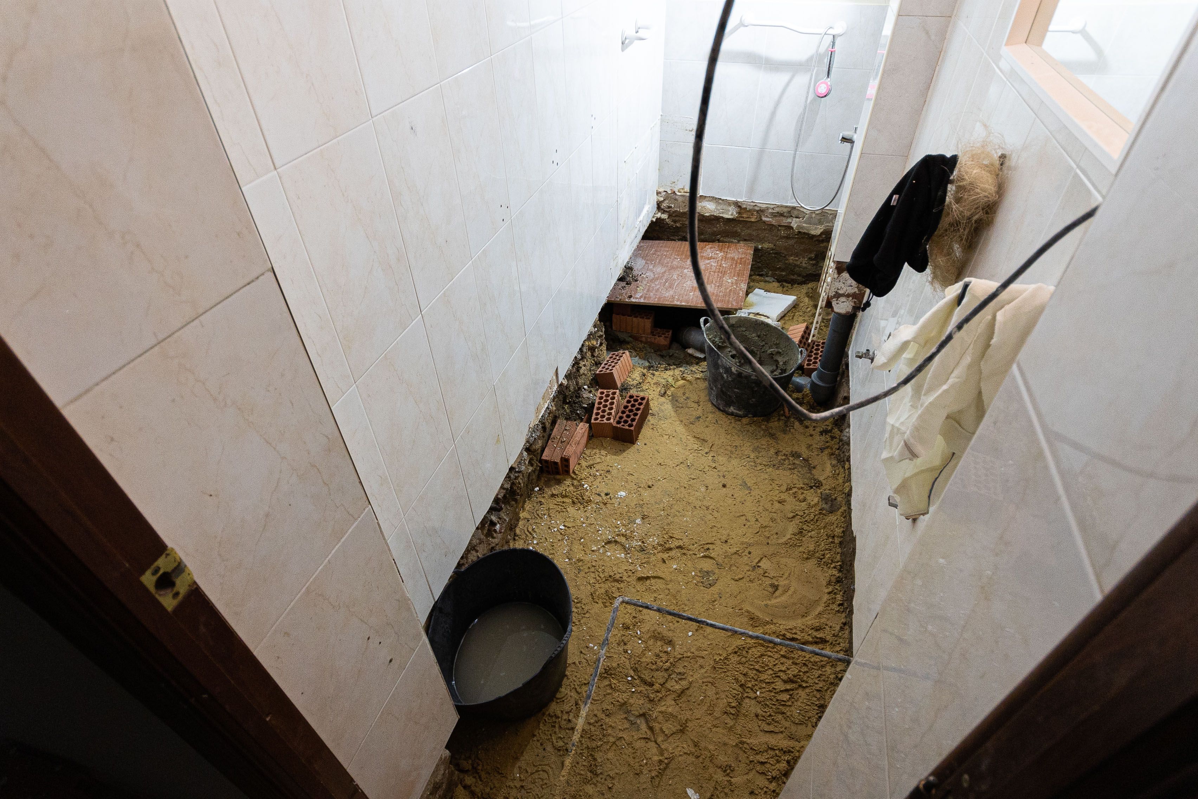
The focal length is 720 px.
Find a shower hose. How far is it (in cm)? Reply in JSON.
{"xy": [805, 123], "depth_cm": 305.3}
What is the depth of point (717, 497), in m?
2.36
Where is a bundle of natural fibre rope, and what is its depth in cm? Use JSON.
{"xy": [967, 207], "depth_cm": 139.8}
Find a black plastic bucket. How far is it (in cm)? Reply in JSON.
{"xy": [495, 593], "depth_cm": 192.7}
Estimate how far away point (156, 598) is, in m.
0.82
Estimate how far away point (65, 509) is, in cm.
73.6
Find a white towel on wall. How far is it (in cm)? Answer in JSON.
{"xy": [950, 383], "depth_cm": 111.8}
